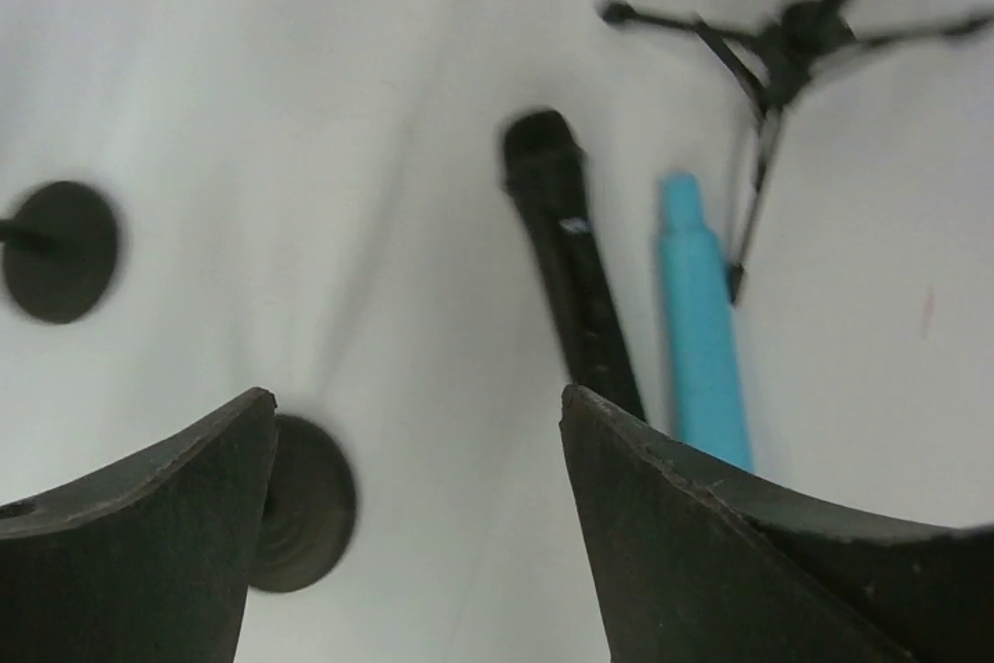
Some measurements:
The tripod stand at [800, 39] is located 26.1 centimeters from the end effector's fingertips.
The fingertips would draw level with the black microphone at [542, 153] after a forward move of 19.9 centimeters.
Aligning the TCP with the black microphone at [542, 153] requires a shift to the right.
